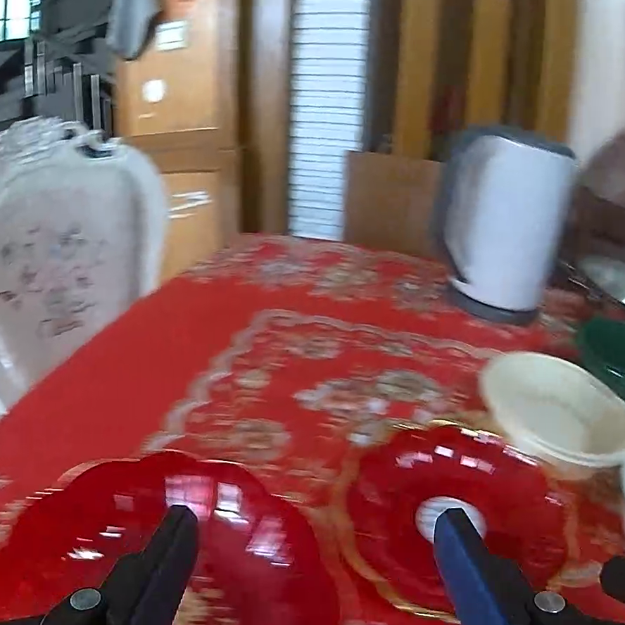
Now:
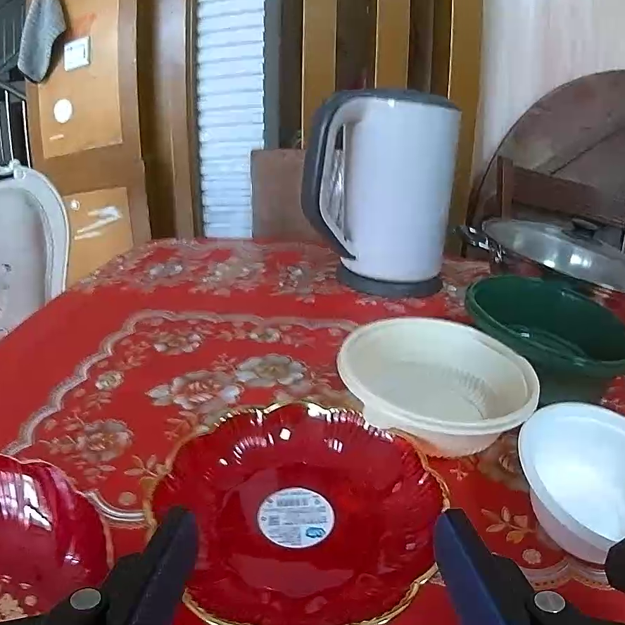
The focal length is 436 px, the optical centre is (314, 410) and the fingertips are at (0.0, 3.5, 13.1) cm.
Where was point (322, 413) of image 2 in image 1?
[473, 434]
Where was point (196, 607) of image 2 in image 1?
[391, 598]
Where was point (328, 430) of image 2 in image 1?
[478, 450]
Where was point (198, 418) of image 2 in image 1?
[352, 426]
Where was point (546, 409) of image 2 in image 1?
out of view
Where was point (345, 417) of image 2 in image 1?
[492, 440]
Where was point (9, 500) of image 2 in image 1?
[197, 499]
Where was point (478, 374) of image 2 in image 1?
[594, 413]
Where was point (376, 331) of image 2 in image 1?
[512, 364]
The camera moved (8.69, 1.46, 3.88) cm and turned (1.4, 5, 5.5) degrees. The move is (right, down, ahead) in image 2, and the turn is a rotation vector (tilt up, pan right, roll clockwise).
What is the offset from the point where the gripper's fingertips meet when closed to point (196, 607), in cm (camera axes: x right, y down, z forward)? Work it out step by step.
Same point in image 1: (391, 598)
Lens distortion: too large to triangulate
Depth by eye ~ 17.2 cm
Right of the camera ~ -5.2 cm
Down from the camera ~ 8.6 cm
From the fingertips = (right, down, depth) - fingertips = (-5.2, 8.6, 17.2) - (0.0, 3.5, 13.1) = (-5.2, 5.1, 4.1) cm
Between the fingers? no
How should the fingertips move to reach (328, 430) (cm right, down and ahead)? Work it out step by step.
Same point in image 1: (478, 450)
Lens distortion: too large to triangulate
Depth by eye ~ 27.4 cm
Right of the camera = (x - centre x) * depth / focal length = (328 - 314) * 27.4 / 436 = 0.9 cm
Down from the camera = (y - centre y) * depth / focal length = (430 - 410) * 27.4 / 436 = 1.3 cm
From the fingertips = (right, down, depth) - fingertips = (0.9, 1.3, 27.4) - (0.0, 3.5, 13.1) = (0.9, -2.2, 14.3) cm
Between the fingers? no
